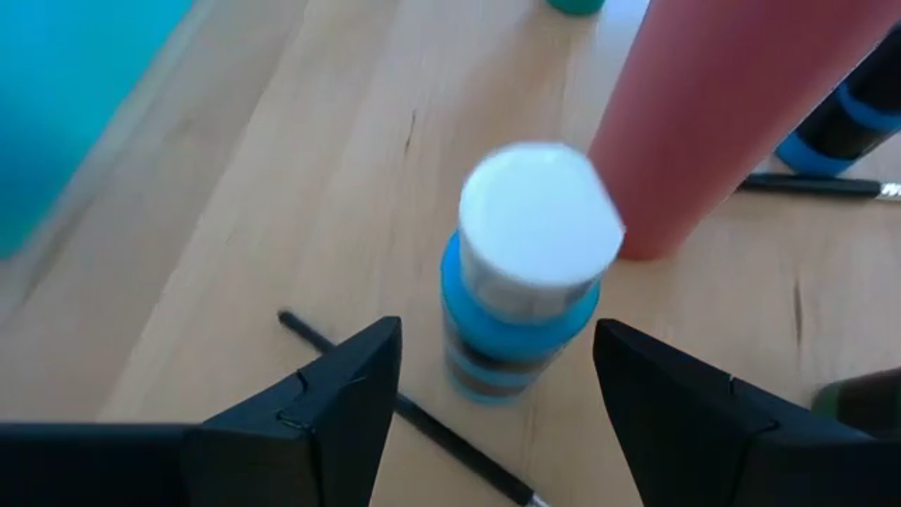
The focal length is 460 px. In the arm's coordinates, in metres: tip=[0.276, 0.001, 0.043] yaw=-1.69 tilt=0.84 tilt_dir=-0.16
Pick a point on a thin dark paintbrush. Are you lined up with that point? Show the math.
Thin dark paintbrush: at (408, 414)
Spot straight below the gripper: (496, 337)
Offset right in the picture: about -0.023 m
Offset up in the picture: about -0.009 m
Picture right, in the arm's axes = (cos(yaw), sin(yaw)) = (cos(-1.69), sin(-1.69)) = (-0.119, -0.993)
Picture up, in the arm's axes = (-sin(yaw), cos(yaw)) = (0.993, -0.119)
Move = offset right * picture right + offset up * picture up = -0.023 * (-0.119, -0.993) + (-0.009) * (0.993, -0.119) = (-0.006, 0.024) m
New position = tip + move = (0.276, 0.001) + (-0.006, 0.024) = (0.270, 0.025) m
Length of the move = sqrt((-0.006)^2 + 0.024^2) = 0.025 m
Lined up (within 0.02 m)? 0.025 >= 0.02, so no
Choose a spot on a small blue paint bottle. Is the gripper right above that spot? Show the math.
Small blue paint bottle: at (524, 275)
Spot straight below the gripper: (496, 337)
Offset right in the picture: about -0.001 m
Offset up in the picture: about -0.005 m (measured in the arm's xy plane; from this camera angle, the point appears above the landing spot)
Picture right, in the arm's axes = (cos(yaw), sin(yaw)) = (cos(-1.69), sin(-1.69)) = (-0.119, -0.993)
Picture up, in the arm's axes = (-sin(yaw), cos(yaw)) = (0.993, -0.119)
Move = offset right * picture right + offset up * picture up = -0.001 * (-0.119, -0.993) + (-0.005) * (0.993, -0.119) = (-0.005, 0.002) m
New position = tip + move = (0.276, 0.001) + (-0.005, 0.002) = (0.271, 0.003) m
Length of the move = sqrt((-0.005)^2 + 0.002^2) = 0.005 m
Lined up (within 0.02 m)? 0.005 < 0.02, so yes
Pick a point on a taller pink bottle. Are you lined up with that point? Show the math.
Taller pink bottle: at (732, 114)
Spot straight below the gripper: (496, 337)
Offset right in the picture: about 0.058 m
Offset up in the picture: about 0.048 m
Picture right, in the arm's axes = (cos(yaw), sin(yaw)) = (cos(-1.69), sin(-1.69)) = (-0.119, -0.993)
Picture up, in the arm's axes = (-sin(yaw), cos(yaw)) = (0.993, -0.119)
Move = offset right * picture right + offset up * picture up = 0.058 * (-0.119, -0.993) + 0.048 * (0.993, -0.119) = (0.041, -0.063) m
New position = tip + move = (0.276, 0.001) + (0.041, -0.063) = (0.317, -0.062) m
Length of the move = sqrt(0.041^2 + (-0.063)^2) = 0.075 m
Lined up (within 0.02 m)? 0.075 >= 0.02, so no
